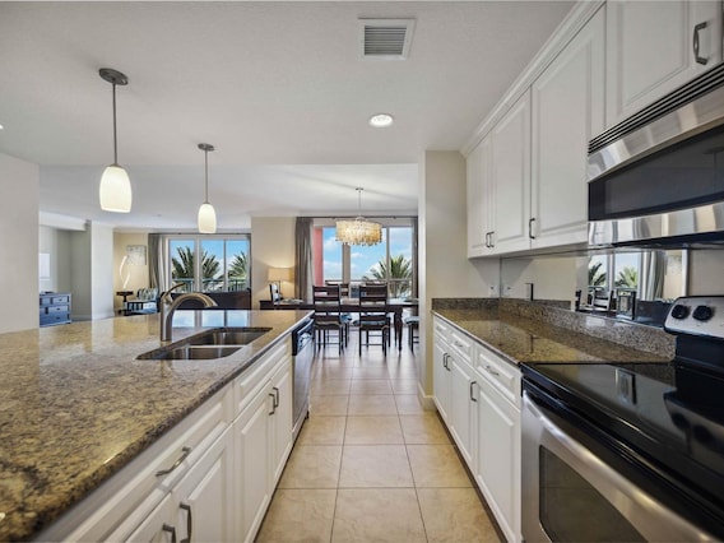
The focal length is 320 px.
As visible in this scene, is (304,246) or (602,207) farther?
(304,246)

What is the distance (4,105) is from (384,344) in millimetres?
4381

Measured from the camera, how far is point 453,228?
2903 mm

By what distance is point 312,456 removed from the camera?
217 centimetres

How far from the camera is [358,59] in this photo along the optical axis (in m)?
1.61

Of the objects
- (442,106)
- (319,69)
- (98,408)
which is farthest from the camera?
(442,106)

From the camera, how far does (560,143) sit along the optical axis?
4.89ft

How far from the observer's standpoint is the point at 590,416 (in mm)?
840

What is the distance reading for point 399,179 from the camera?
4.45 metres

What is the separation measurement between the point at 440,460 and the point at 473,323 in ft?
3.03

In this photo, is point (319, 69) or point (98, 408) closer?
point (98, 408)

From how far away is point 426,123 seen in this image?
233 centimetres

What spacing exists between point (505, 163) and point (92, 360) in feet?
7.78

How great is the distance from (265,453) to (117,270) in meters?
10.1

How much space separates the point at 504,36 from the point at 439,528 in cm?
234

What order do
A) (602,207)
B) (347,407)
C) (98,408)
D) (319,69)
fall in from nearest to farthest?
(98,408), (602,207), (319,69), (347,407)

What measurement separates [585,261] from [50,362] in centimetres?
252

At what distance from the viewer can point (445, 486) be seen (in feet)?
6.08

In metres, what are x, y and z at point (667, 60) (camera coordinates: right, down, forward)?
(0.91, -0.63, 0.95)

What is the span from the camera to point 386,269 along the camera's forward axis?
739 cm

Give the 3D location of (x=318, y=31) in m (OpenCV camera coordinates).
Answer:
(-0.19, -1.07, 1.44)

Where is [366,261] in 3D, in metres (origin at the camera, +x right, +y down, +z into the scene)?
(0.12, -0.22, 7.41)

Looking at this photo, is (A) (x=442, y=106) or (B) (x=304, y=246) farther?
(B) (x=304, y=246)
